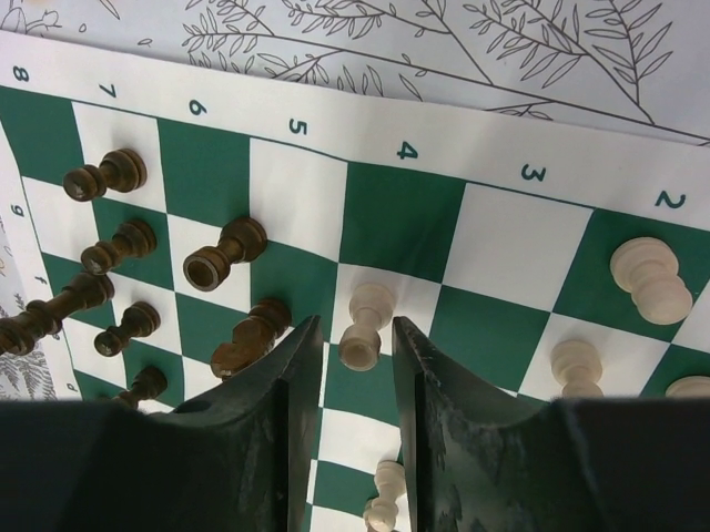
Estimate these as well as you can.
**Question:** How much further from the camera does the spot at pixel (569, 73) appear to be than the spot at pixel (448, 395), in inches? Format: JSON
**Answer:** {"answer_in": 1.3}

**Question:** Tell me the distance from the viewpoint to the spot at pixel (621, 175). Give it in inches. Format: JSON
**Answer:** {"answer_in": 4.7}

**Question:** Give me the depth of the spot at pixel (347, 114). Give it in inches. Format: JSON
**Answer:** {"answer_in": 5.2}

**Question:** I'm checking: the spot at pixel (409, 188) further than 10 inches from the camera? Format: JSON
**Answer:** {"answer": false}

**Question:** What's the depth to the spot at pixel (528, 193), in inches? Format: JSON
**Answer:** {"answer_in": 5.1}

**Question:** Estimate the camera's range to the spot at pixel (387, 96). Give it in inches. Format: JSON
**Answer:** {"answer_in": 5.1}

